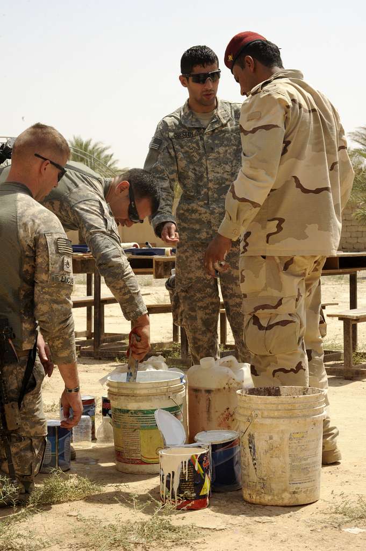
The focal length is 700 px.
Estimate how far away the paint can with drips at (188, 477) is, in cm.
321.5
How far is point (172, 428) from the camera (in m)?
3.56
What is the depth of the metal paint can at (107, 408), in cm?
460.2
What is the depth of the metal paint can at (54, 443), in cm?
389.6
